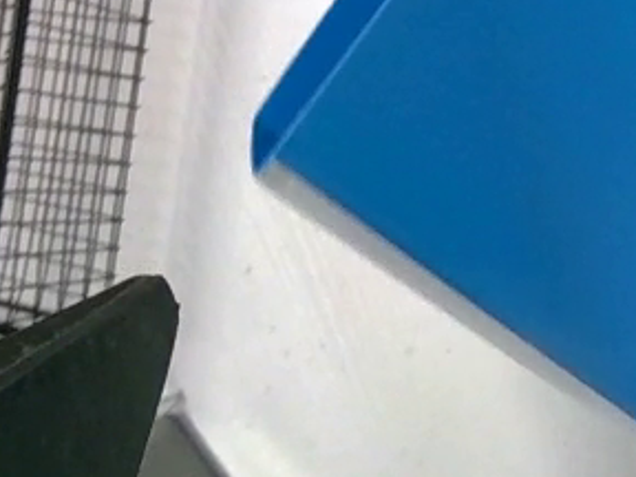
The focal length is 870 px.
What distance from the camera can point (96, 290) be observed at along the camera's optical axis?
46.5 cm

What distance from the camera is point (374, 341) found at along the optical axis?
39.6 cm

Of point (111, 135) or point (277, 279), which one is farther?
point (111, 135)

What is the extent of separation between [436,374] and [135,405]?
256 mm

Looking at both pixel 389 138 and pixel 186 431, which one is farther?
pixel 186 431

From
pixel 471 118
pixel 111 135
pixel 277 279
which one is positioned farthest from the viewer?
pixel 111 135

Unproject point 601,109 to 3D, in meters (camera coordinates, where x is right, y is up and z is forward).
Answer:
(0.053, 0.024, 0.156)

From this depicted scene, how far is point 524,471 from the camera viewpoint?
366 mm

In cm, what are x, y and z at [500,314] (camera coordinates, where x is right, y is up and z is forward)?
(3.4, -1.4, 15.7)

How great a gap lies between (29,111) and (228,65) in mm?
120

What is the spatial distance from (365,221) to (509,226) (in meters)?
0.028

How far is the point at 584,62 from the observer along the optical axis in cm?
15.3

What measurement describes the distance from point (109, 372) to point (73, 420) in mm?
12

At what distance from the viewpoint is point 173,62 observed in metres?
0.439

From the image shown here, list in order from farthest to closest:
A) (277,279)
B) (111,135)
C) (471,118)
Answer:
(111,135) → (277,279) → (471,118)

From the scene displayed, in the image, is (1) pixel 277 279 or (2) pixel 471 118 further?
(1) pixel 277 279

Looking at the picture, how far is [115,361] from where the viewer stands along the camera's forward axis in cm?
13.5

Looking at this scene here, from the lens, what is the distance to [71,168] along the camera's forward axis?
1.531ft

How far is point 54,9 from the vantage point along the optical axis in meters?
0.466

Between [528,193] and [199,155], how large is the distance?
0.973 feet

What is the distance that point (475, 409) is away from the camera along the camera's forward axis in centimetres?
37.5

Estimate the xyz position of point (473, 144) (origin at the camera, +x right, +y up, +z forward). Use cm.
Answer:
(2.7, 1.6, 14.9)
